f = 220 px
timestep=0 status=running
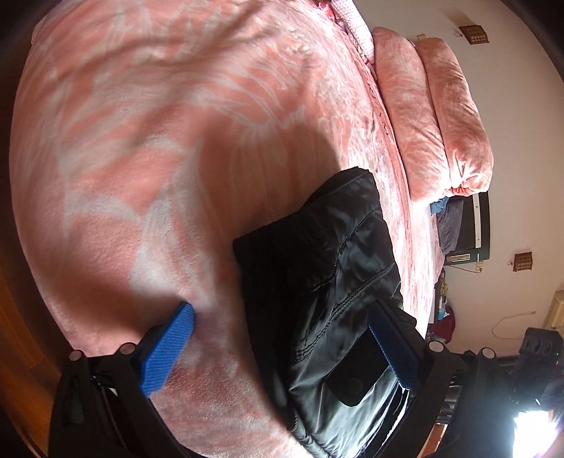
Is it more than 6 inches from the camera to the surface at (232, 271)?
Nope.
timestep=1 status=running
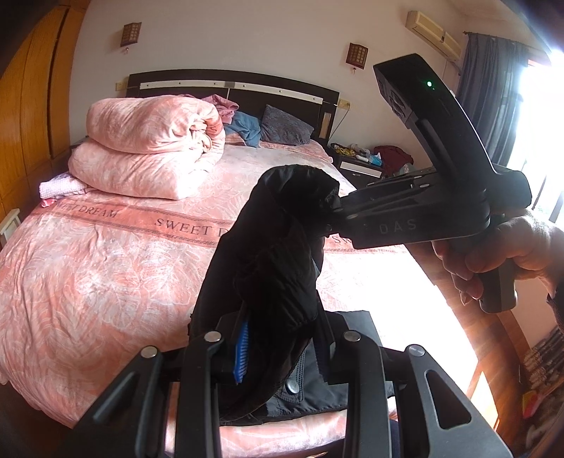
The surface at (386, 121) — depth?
74.6 inches.
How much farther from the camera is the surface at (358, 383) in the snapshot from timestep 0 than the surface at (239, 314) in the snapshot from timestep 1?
1.4 inches.
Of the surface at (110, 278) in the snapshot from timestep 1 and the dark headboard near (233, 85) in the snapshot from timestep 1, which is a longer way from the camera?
The dark headboard near (233, 85) in the snapshot from timestep 1.
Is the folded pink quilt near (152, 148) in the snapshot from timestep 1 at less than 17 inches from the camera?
Nope.
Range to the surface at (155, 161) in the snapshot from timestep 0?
3.5 inches.
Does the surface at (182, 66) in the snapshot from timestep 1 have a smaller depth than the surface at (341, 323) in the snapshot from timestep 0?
Nope.
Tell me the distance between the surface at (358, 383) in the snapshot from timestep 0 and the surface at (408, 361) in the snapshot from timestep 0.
4.0 inches.
